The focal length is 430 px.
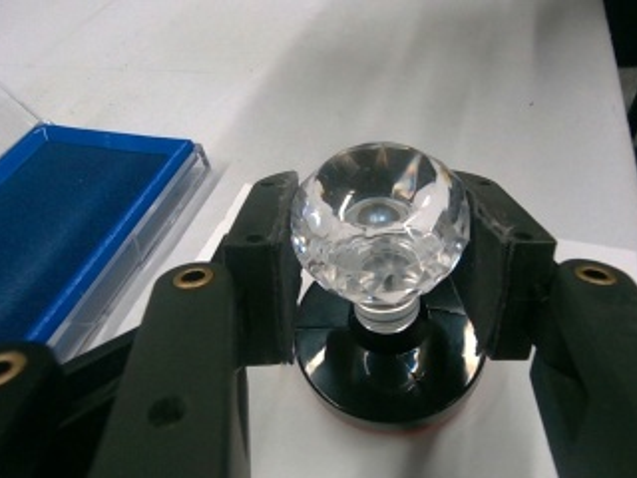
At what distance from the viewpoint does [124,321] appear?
15.0 cm

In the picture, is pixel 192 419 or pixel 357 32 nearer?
pixel 192 419

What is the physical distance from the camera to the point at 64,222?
0.543ft

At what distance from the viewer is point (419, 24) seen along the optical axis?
0.250m

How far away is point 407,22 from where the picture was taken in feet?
0.830

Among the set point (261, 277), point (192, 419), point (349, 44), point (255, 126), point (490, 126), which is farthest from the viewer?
point (349, 44)

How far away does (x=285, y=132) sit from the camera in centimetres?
20.3

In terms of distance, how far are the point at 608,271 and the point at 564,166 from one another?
104 mm

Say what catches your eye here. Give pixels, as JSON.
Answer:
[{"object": "clear glass ball", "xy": [381, 220]}]

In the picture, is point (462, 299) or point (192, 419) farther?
point (462, 299)

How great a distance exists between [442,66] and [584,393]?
0.638ft

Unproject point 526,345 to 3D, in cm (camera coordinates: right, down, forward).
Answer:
(4.3, 2.2, 8.6)

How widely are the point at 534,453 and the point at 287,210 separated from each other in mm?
86

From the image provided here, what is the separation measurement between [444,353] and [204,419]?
6.7 centimetres

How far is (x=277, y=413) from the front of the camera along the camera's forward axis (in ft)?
0.398

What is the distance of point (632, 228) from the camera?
0.139 metres

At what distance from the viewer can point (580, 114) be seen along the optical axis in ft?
0.585

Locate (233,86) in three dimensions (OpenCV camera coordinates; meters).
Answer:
(-0.045, -0.083, 0.236)
